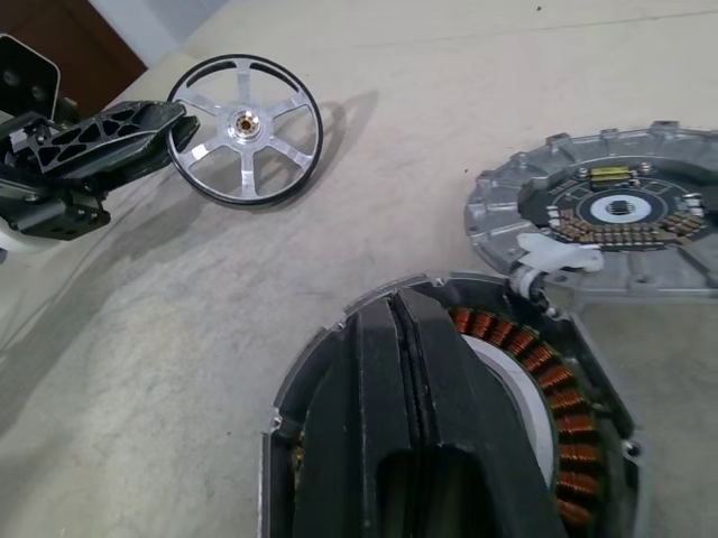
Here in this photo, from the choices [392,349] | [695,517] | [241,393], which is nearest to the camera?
[392,349]

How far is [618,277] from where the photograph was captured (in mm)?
108

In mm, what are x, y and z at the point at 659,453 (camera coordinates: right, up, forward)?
(72, -43, 104)

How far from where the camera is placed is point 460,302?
0.132m

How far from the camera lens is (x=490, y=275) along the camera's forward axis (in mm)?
123

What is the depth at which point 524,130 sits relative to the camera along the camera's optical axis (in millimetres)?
192

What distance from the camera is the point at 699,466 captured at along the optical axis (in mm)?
99

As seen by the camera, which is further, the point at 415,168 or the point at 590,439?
the point at 415,168

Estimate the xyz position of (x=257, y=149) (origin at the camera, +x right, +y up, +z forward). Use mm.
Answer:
(-59, 73, 260)

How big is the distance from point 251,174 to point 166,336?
10.2 cm

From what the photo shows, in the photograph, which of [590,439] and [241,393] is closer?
[590,439]

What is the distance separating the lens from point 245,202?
0.246 metres

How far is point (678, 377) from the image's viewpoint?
4.38 inches

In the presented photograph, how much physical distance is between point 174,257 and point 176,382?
96 mm

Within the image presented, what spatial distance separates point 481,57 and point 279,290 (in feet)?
0.557

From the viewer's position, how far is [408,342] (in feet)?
0.243

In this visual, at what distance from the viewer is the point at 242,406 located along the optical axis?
169 millimetres

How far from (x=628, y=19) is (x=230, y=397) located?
0.245m

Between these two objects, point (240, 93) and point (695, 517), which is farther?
point (240, 93)

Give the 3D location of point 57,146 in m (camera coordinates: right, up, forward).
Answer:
(-0.146, 0.062, 0.211)

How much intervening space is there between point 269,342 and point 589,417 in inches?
4.86

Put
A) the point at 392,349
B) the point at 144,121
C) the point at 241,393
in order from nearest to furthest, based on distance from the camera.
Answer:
the point at 392,349 → the point at 241,393 → the point at 144,121

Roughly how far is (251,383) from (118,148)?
13.8cm
